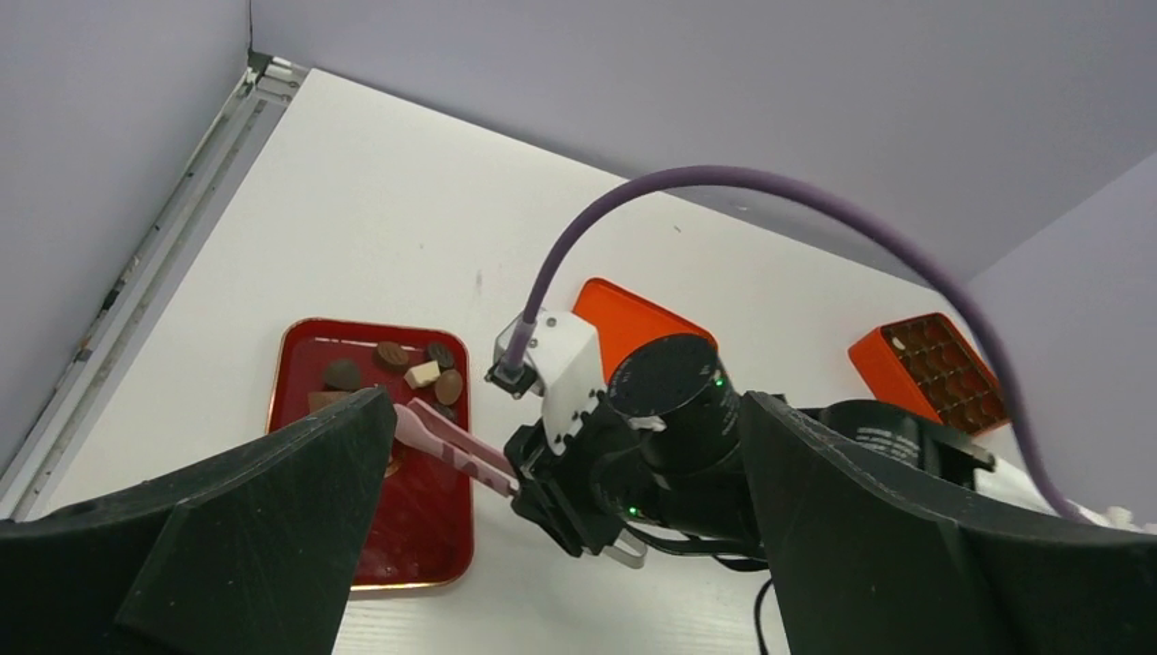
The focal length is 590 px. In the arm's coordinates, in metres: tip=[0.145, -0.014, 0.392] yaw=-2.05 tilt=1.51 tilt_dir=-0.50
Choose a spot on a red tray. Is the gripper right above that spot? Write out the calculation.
Red tray: pixel (419, 545)
Where the gripper would land: (394, 632)
Error right in the image: about 0.007 m
Error up in the image: about 0.066 m
Image right, in the arm's axes = (cos(yaw), sin(yaw)) = (cos(-2.05), sin(-2.05)) = (-0.461, -0.887)
Image up, in the arm's axes = (-sin(yaw), cos(yaw)) = (0.887, -0.461)
Move = error right * image right + error up * image up = 0.007 * (-0.461, -0.887) + 0.066 * (0.887, -0.461) = (0.055, -0.037) m
New position = tip + move = (0.145, -0.014) + (0.055, -0.037) = (0.200, -0.051) m
Length of the move = sqrt(0.055^2 + (-0.037)^2) = 0.066 m
Lined up (within 0.02 m)? 0.066 >= 0.02, so no
